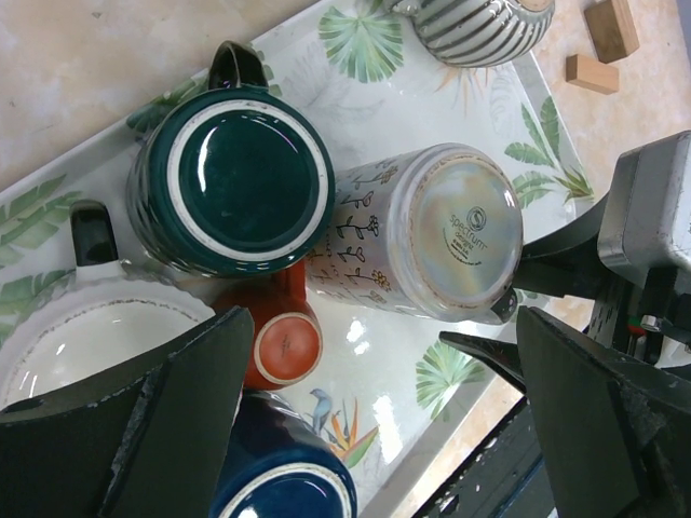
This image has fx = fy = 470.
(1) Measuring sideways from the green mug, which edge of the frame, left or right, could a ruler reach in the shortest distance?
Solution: left
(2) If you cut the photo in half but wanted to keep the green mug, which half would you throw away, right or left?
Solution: right
